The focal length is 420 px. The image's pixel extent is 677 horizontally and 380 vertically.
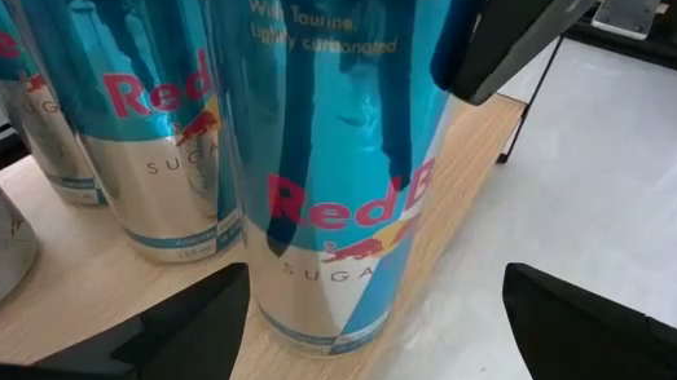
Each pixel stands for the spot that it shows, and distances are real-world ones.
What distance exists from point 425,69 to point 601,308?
0.055 metres

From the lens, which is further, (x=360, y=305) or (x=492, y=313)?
(x=492, y=313)

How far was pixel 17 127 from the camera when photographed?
0.510ft

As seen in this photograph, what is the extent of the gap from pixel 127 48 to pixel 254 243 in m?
0.055

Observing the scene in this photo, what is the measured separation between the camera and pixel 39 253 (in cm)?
15.8

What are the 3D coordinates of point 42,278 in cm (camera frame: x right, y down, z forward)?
(-10.8, 3.2, 15.0)

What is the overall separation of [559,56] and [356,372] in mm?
375

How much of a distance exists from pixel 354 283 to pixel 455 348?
0.111m

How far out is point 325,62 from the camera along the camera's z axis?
0.065 m

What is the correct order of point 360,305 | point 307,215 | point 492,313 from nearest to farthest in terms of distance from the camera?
1. point 307,215
2. point 360,305
3. point 492,313

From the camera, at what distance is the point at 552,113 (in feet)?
1.080

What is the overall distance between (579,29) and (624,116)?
0.128 meters

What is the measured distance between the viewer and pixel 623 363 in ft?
0.219

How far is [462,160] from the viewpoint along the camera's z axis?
21.6cm

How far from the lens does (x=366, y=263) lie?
0.103 m

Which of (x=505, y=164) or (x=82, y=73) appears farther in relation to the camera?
(x=505, y=164)

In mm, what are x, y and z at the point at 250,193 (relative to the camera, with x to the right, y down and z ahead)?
(-20, 1, 94)

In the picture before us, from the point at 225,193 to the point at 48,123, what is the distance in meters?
0.068

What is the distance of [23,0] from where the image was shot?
9.1cm

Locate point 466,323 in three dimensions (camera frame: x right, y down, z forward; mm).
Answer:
(63, 65, 202)

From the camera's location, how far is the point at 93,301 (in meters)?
0.145

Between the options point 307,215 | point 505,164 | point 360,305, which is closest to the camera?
point 307,215

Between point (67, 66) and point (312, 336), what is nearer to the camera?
point (67, 66)
